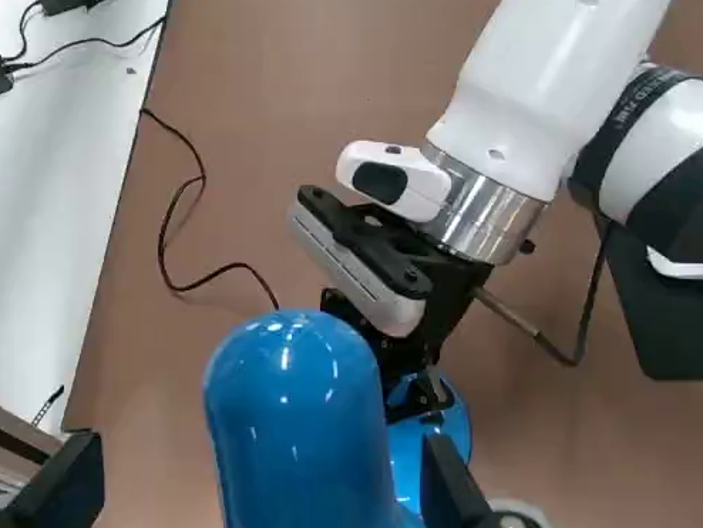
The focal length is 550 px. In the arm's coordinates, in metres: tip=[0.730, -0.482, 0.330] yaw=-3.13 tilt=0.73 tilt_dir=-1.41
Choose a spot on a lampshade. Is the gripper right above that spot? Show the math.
Lampshade: pixel (298, 456)
Spot straight below the gripper: (265, 443)
Gap right in the image ≈ 0.009 m
Gap up in the image ≈ -0.004 m
Image right, in the arm's axes = (cos(yaw), sin(yaw)) = (cos(-3.13), sin(-3.13)) = (-1.000, -0.012)
Image up, in the arm's axes = (-sin(yaw), cos(yaw)) = (0.012, -1.000)
Move = gap right * image right + gap up * image up = 0.009 * (-1.000, -0.012) + (-0.004) * (0.012, -1.000) = (-0.009, 0.004) m
Goal = tip + move = (0.730, -0.482) + (-0.009, 0.004) = (0.721, -0.478) m
Distance to move = sqrt((-0.009)^2 + 0.004^2) = 0.010 m
Lined up (within 0.02 m)? 0.010 < 0.02, so yes
